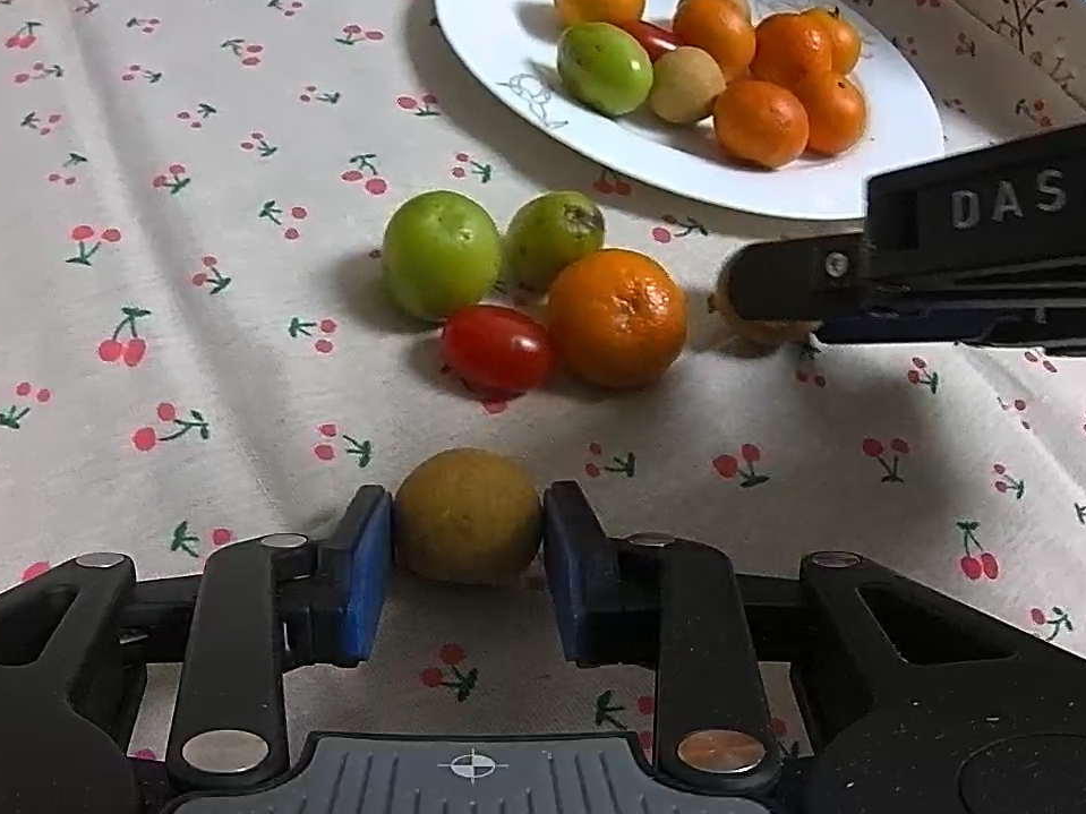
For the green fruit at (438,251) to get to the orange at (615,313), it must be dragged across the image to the right.
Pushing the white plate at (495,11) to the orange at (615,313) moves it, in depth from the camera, closer
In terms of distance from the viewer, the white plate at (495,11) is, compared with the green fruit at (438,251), farther.
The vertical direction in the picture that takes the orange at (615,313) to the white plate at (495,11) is up.
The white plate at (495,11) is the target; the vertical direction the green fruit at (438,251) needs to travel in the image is up.
